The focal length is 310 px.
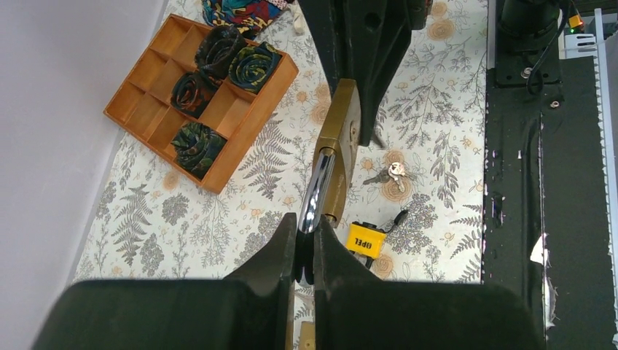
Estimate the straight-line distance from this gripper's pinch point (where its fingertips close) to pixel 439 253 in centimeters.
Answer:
30.0

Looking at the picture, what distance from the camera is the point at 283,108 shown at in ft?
1.789

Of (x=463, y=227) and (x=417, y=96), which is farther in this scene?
(x=417, y=96)

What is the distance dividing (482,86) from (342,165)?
383 millimetres

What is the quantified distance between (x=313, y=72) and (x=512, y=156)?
0.332 m

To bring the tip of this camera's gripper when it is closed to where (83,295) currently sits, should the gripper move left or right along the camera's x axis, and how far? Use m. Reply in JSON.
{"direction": "left", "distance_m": 0.022}

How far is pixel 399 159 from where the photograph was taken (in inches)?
17.51

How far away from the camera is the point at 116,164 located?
662 millimetres

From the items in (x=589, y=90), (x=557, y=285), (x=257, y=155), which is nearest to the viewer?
(x=557, y=285)

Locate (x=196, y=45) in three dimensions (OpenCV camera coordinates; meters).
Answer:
(-0.237, -0.276, 0.648)

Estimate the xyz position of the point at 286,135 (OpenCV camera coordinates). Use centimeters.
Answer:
(-4.0, -7.1, 52.5)

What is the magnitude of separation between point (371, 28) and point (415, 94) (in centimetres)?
33.8

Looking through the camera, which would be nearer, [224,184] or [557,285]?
[557,285]

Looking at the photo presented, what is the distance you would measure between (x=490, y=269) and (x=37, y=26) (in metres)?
0.827

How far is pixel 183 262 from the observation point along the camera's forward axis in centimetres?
52.5

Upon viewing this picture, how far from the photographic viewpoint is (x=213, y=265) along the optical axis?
0.502m

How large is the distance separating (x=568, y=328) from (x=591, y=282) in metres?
0.054

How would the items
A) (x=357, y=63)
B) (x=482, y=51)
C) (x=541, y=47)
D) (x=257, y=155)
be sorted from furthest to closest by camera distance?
1. (x=257, y=155)
2. (x=482, y=51)
3. (x=541, y=47)
4. (x=357, y=63)

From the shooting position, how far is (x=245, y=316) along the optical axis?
1.53 inches

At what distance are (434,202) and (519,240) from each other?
103mm

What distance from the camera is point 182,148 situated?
514 millimetres

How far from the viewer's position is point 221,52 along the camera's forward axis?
0.554 metres

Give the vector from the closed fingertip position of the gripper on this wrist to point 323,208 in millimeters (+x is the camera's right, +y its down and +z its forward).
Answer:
(8, -5, -9)

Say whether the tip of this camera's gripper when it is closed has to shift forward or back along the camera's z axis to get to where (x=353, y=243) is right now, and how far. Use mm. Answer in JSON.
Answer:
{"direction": "forward", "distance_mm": 256}

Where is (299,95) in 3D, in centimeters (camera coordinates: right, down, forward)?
(-1.8, -14.2, 54.0)

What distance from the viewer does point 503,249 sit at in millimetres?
365

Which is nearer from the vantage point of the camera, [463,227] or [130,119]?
[463,227]
